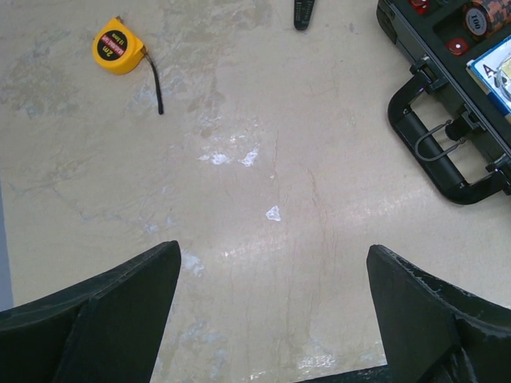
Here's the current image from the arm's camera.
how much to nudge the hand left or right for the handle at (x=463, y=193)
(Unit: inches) I'd say 7.1 in right.
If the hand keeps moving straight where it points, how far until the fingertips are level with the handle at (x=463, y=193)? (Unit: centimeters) The handle at (x=463, y=193): 14.7 cm.
